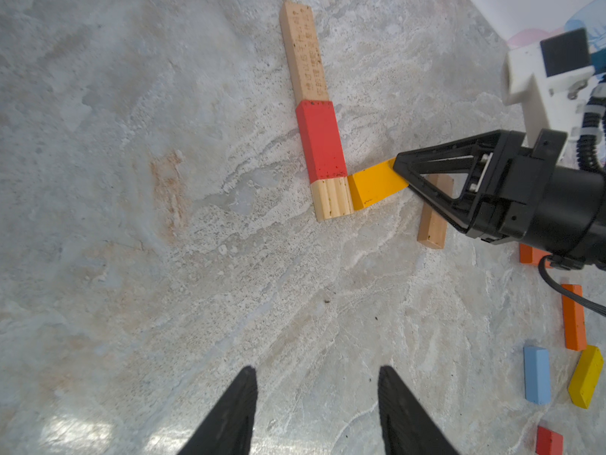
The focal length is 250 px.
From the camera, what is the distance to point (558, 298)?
1.186 feet

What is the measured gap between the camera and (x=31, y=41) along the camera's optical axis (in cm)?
15.4

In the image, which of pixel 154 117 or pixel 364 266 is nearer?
pixel 154 117

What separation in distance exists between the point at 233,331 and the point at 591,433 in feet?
1.92

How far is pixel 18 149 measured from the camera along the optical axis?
14.7 centimetres

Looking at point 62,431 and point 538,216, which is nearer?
point 62,431

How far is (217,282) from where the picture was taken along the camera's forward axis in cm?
17.7

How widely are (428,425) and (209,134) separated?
0.19m

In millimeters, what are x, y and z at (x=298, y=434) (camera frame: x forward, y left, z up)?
(187, 3, -144)

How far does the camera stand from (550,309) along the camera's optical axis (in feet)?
1.15

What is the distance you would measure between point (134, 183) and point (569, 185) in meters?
0.28

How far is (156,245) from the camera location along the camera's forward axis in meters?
0.17

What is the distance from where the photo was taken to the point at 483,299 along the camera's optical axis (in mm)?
289

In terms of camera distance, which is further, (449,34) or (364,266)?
(449,34)

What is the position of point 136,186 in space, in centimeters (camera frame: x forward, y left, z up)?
(16.6, 10.2, 2.3)

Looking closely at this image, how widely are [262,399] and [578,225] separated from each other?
9.45 inches

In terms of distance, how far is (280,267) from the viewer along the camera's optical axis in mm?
196
